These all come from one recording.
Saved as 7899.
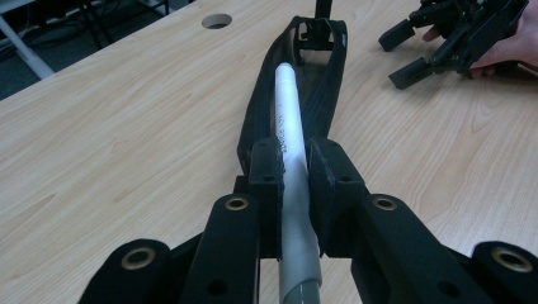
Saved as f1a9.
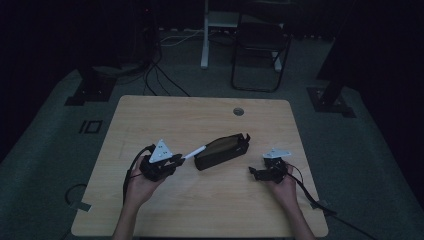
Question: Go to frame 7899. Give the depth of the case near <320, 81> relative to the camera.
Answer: 23.1 centimeters

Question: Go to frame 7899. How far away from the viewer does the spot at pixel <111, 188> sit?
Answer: 26.5 centimeters

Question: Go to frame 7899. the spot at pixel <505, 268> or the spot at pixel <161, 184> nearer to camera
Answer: the spot at pixel <505, 268>

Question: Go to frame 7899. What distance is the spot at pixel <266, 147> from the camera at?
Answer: 9.7 centimeters

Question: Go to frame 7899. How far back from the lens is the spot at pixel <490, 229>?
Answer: 22.3 centimeters

